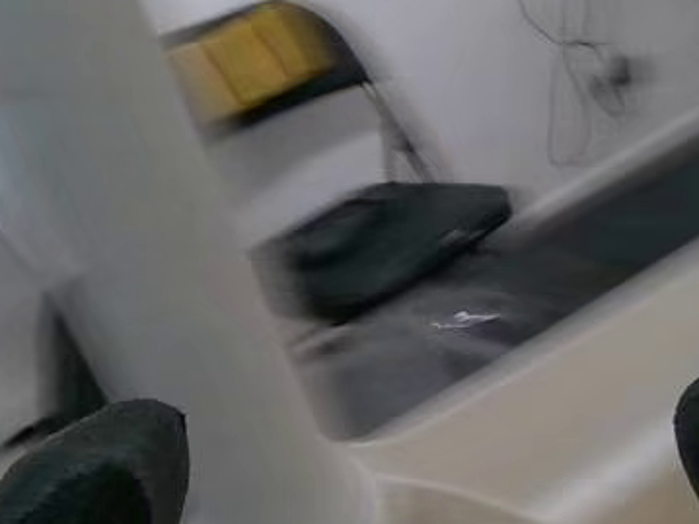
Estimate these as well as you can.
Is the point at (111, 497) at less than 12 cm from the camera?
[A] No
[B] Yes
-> B
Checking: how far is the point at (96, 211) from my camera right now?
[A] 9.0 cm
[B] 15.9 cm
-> B
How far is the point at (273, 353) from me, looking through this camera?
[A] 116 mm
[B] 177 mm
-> B
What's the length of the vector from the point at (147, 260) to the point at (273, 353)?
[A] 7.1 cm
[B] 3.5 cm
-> B
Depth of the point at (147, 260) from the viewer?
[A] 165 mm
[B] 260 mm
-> A
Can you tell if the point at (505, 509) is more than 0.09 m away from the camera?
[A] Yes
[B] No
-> A
